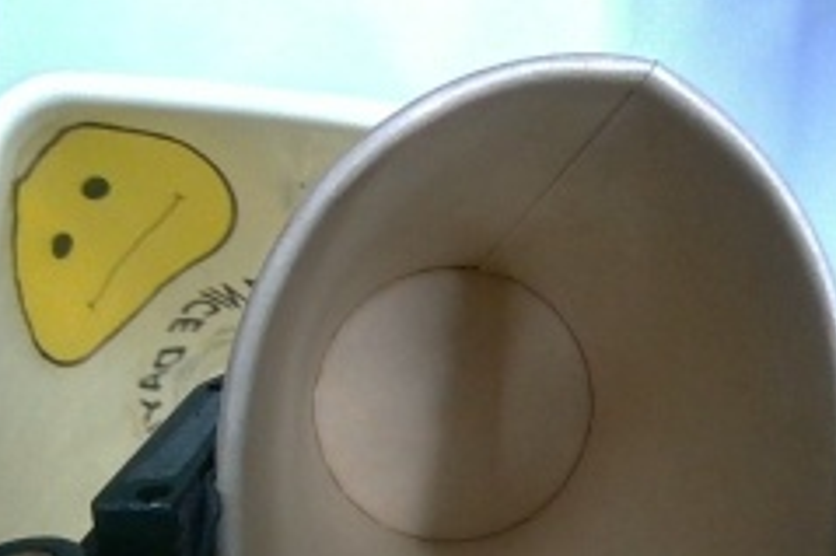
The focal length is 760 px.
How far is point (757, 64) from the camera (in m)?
0.358
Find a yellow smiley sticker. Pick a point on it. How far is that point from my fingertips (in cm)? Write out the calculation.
Where the fingertips would meet: pixel (512, 442), depth ≈ 11.4 cm
Yellow smiley sticker: pixel (124, 204), depth ≈ 23.7 cm
Forward = object depth - fingertip depth = 23.7 - 11.4 = 12.3 cm
Right of the fingertips ≈ -11.1 cm
Down from the fingertips ≈ -6.6 cm
Distance = √(forward² + right² + down²) = √(12.3² + (-11.1)² + (-6.6)²) = 17.8 cm
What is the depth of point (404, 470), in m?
0.141
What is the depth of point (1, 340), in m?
0.215
